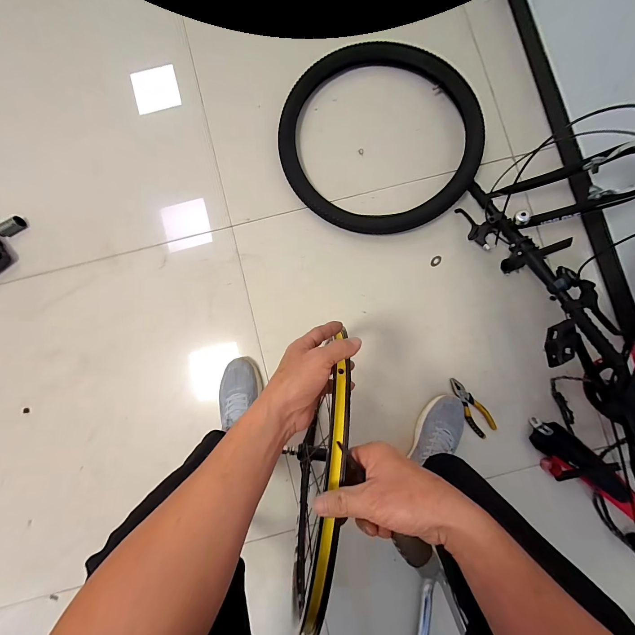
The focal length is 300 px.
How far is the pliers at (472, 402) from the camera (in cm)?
77.2
